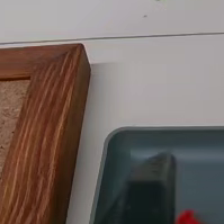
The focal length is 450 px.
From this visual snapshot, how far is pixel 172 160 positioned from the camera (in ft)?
0.291

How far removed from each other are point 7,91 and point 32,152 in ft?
0.122

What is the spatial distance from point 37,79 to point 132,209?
0.392 feet

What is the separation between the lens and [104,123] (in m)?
0.177

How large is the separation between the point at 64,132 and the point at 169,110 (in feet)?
0.146

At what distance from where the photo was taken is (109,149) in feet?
0.512

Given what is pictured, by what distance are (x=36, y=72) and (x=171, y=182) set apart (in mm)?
116

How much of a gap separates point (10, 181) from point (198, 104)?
3.09 inches

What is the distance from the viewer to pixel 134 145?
160 mm

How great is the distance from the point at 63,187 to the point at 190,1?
129 millimetres

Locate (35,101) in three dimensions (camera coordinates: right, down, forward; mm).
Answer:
(-28, -4, 174)

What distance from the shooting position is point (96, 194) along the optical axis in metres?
0.147

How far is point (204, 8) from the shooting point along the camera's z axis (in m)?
0.226

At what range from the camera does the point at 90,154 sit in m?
0.167

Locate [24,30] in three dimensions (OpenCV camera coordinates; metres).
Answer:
(-0.043, -0.040, 0.229)

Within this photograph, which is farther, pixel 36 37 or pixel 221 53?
pixel 36 37

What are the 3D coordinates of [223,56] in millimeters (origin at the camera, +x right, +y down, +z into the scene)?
(51, -25, 197)

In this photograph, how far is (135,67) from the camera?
199 mm

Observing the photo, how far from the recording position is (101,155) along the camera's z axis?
0.154 meters
